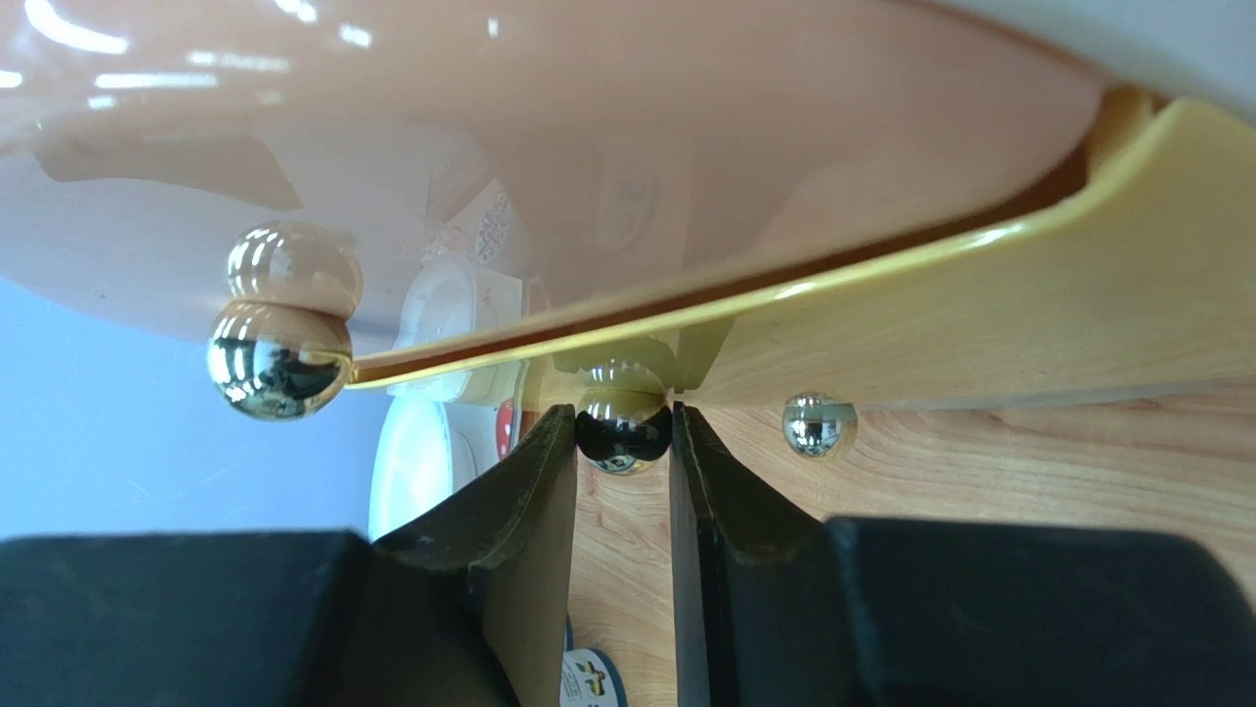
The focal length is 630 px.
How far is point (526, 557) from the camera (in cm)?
7.9
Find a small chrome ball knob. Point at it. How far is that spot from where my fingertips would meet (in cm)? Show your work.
Where the fingertips would meet: pixel (617, 424), depth ≈ 14.9 cm
Small chrome ball knob: pixel (817, 418), depth ≈ 18.5 cm
Ahead = object depth - fingertip depth = 18.5 - 14.9 = 3.6 cm
Right of the fingertips ≈ 5.8 cm
Down from the fingertips ≈ 0.3 cm
Distance = √(ahead² + right² + down²) = √(3.6² + 5.8² + 0.3²) = 6.8 cm
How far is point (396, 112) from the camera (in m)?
0.06
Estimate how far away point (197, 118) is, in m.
0.07
